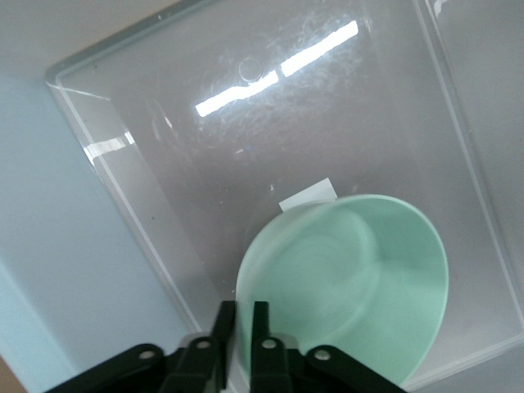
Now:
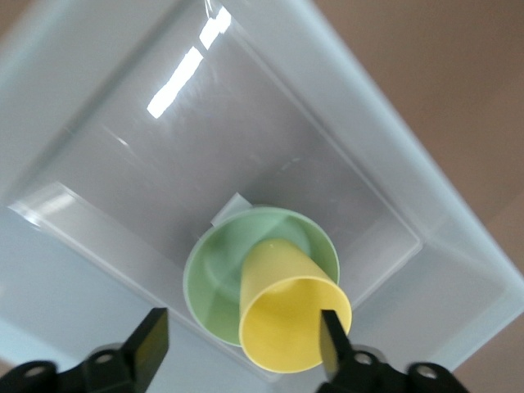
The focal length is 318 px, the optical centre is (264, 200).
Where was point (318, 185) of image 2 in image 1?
[429, 209]
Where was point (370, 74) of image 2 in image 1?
out of view
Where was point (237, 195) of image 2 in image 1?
[326, 181]
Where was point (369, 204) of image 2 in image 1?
[482, 260]
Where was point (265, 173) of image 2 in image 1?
[372, 166]
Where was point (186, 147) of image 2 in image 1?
[288, 92]
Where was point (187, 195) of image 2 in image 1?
[261, 155]
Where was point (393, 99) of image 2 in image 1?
out of view
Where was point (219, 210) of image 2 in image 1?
[293, 191]
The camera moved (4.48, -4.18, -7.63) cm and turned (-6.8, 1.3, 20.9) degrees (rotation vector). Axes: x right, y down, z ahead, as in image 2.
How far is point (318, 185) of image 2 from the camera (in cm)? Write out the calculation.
Same point in image 1: (429, 209)
Lens distortion: small
Corrected for the turn = (429, 209) rotated by (6.8, -1.3, -20.9) degrees = (408, 114)
Shift in x = 408 - 318 = 90 px
Pixels from centre = 408 - 264 = 144 px
Depth = (focal length * move right - pixels from centre * move ahead) / shift = (318 * 4.48 - 144 * (-7.63)) / 90 = (1424.64 - (-1098.72)) / 90 = 2523.36 / 90 = 28.0 cm
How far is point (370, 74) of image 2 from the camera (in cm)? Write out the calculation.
Same point in image 1: out of view, so can't triangulate
Depth by eye ≈ 25.4 cm
